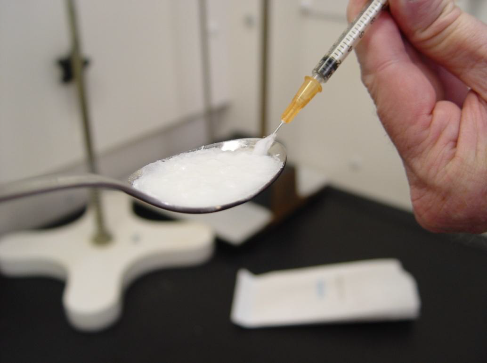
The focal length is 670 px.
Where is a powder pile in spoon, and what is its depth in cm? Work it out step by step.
Location: (208, 176)
Opposite edges: (133, 186), (281, 165)
Size in pixels = sqrt((281 - 133)^2 + (186 - 165)^2) = 149 px
Physical size: about 5.2 cm
Distance from the camera = focal length * physical size / size in pixels = 670 * 5.2 / 149 = 23.4 cm
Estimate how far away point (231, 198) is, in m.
0.224
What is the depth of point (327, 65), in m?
0.243
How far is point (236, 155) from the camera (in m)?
0.244
